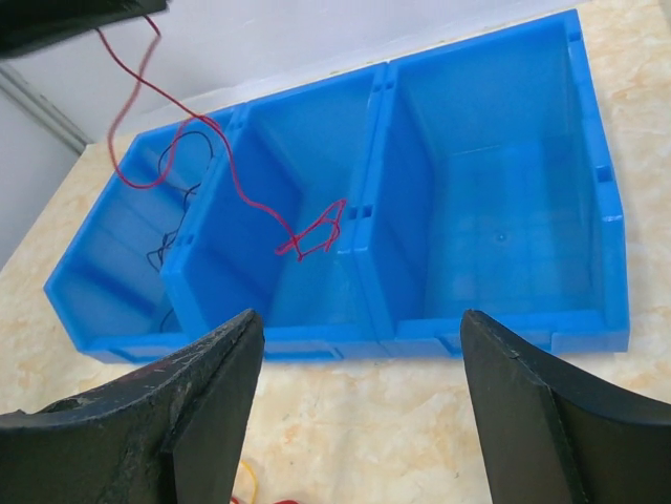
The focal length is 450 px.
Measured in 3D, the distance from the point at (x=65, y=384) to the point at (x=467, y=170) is 48.1 cm.
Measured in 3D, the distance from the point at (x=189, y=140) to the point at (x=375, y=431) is 36.1 cm.
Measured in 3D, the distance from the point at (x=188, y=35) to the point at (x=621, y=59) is 58.8 cm.
